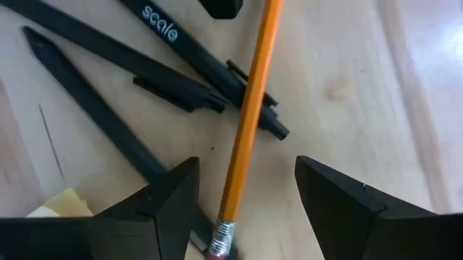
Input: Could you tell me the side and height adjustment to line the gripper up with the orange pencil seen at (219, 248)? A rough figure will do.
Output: Pointing the fingers straight at the orange pencil calls for a shift of 1 centimeter left and 2 centimeters down.
